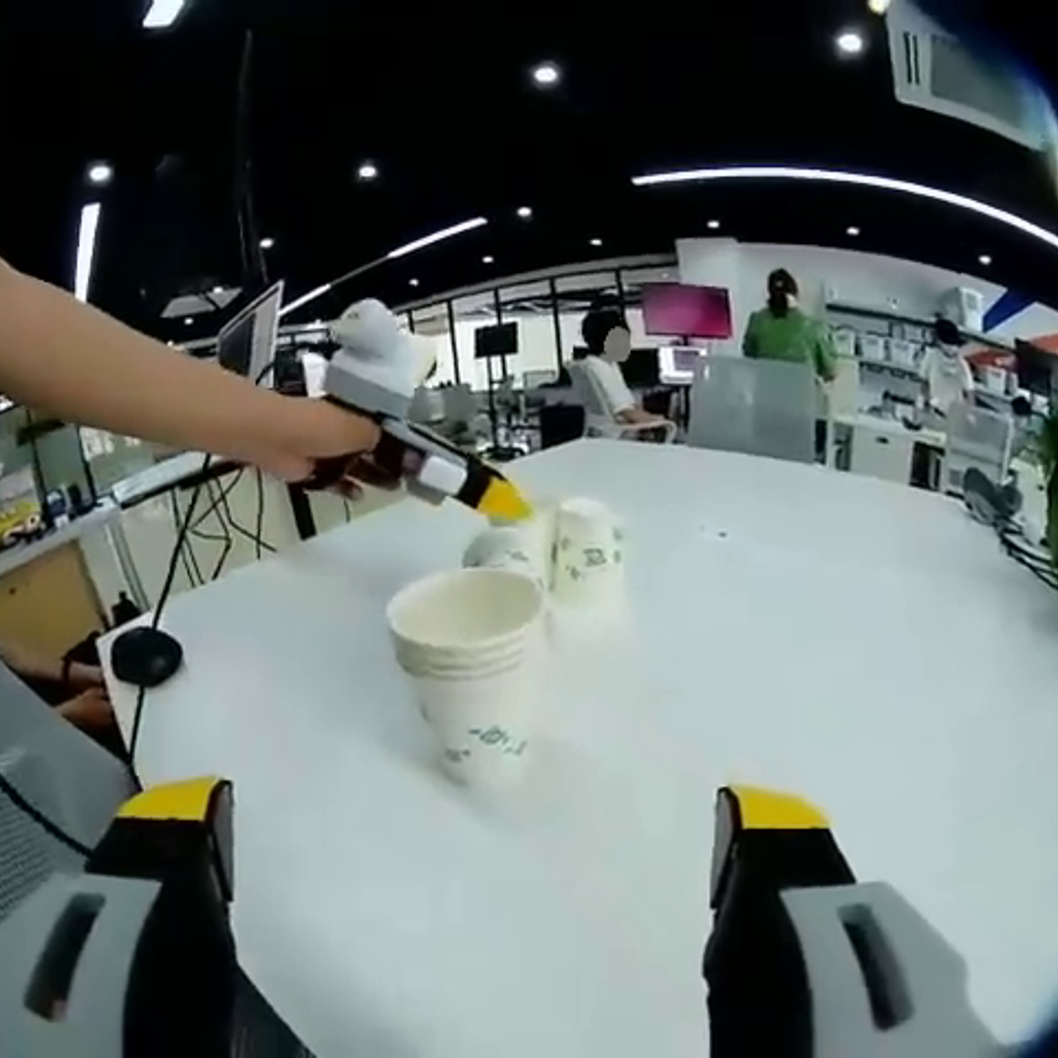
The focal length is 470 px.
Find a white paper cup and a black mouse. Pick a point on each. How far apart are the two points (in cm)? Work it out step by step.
White paper cup: at (587, 578), depth ≈ 38.2 cm
Black mouse: at (146, 655), depth ≈ 34.9 cm
Offset in the image plane ≈ 40.2 cm
Depth offset = 38.2 - 34.9 = 3.3 cm
Distance = sqrt(offset in the image plane^2 + depth offset^2) = sqrt(40.2^2 + 3.3^2) = 40.3 cm
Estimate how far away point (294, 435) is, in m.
0.284
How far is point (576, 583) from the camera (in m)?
0.387
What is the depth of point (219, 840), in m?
0.075
